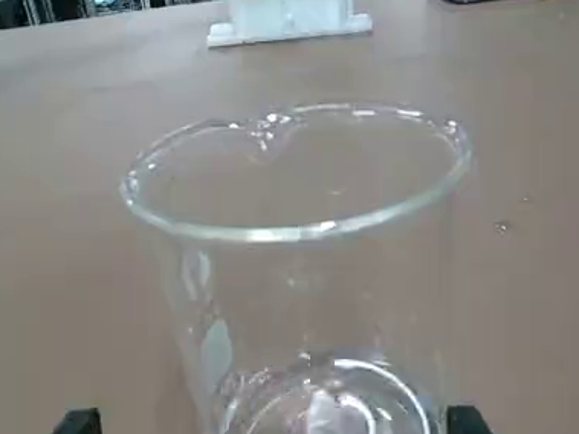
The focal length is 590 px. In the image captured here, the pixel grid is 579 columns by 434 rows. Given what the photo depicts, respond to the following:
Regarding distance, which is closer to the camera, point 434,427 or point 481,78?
point 434,427

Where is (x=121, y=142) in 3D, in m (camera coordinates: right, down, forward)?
(-0.133, -0.059, 0.472)

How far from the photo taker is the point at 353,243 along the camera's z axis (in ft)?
0.790

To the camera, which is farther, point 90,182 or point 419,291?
point 90,182

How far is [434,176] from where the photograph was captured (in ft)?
1.068

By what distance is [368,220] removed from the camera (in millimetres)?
248

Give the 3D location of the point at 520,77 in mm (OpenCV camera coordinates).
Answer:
(202, -123, 507)

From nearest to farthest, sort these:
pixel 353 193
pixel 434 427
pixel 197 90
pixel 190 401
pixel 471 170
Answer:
pixel 434 427, pixel 190 401, pixel 353 193, pixel 471 170, pixel 197 90

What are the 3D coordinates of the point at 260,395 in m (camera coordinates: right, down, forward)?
(-0.009, 0.059, 0.197)

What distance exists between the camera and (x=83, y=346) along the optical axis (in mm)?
242

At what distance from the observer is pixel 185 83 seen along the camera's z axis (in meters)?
0.629

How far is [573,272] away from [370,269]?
0.285 feet

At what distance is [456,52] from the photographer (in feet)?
2.021

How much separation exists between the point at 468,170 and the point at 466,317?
0.433 ft

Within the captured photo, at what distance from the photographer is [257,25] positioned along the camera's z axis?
0.779m

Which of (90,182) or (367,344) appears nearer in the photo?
(367,344)

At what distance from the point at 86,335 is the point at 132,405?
52mm

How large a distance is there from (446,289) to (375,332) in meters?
0.043

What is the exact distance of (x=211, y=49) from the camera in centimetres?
78.2

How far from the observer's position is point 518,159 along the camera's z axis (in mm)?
353

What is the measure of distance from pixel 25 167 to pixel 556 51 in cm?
49.7

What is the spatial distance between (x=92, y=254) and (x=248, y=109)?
242 mm

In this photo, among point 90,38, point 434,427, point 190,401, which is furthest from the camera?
point 90,38
